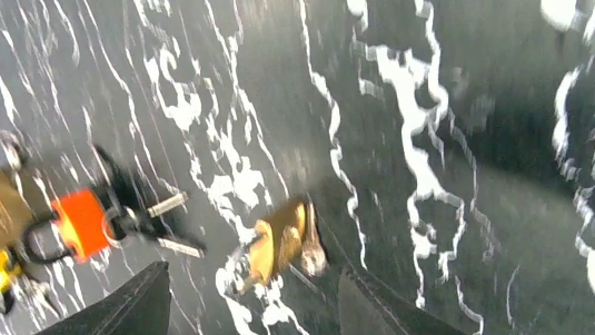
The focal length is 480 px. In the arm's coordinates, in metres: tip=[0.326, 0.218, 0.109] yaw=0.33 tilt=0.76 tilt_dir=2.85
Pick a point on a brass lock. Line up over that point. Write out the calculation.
Brass lock: pixel (287, 243)
Going straight down, the gripper lands at: (366, 175)
Gap right in the picture: about -0.030 m
Gap up in the picture: about -0.037 m
Picture right, in the arm's axes = (cos(yaw), sin(yaw)) = (cos(0.33), sin(0.33)) = (0.946, 0.324)
Picture up, in the arm's axes = (-sin(yaw), cos(yaw)) = (-0.324, 0.946)
Move = gap right * picture right + gap up * picture up = -0.030 * (0.946, 0.324) + (-0.037) * (-0.324, 0.946) = (-0.016, -0.045) m
New position = tip + move = (0.326, 0.218) + (-0.016, -0.045) = (0.310, 0.173) m
Length of the move = sqrt((-0.016)^2 + (-0.045)^2) = 0.048 m
Already lined up (within 0.02 m)? 0.048 >= 0.02, so no
